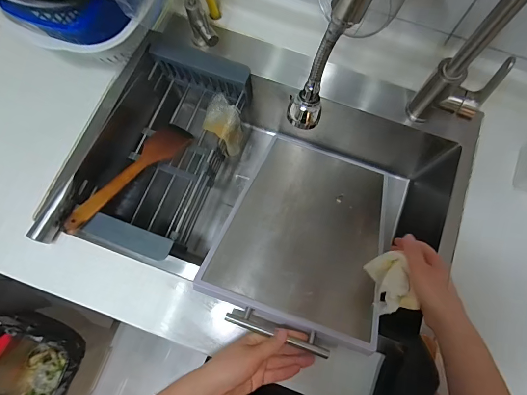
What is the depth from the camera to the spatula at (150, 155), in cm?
56.7
